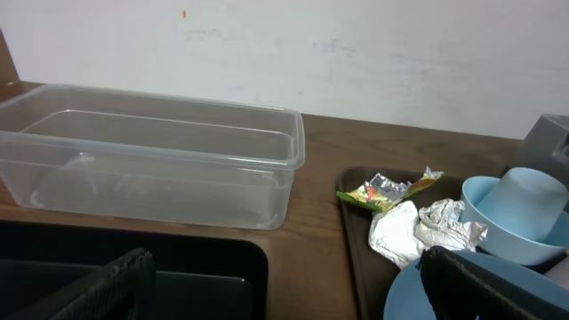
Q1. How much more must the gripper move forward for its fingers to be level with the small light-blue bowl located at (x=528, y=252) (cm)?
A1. Approx. 15.5 cm.

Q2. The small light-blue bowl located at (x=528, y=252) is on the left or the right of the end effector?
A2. Right.

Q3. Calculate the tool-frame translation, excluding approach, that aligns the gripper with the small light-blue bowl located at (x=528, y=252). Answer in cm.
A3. Right by 25.3 cm, then down by 14.5 cm.

